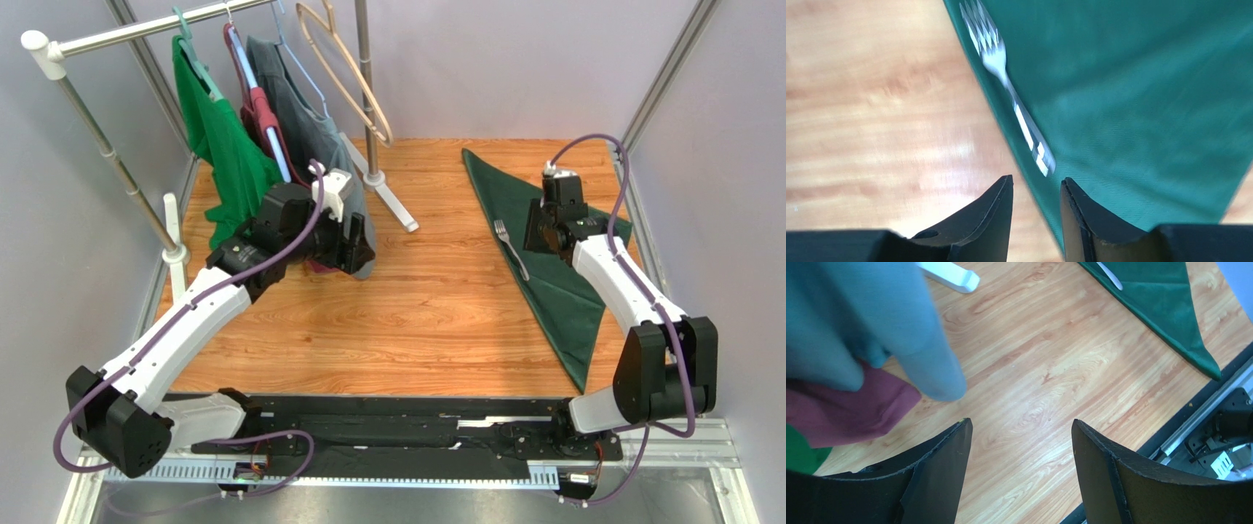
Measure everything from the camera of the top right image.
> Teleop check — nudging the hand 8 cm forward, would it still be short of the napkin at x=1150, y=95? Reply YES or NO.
YES
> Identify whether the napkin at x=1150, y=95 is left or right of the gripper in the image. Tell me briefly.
Pretty sure it's right.
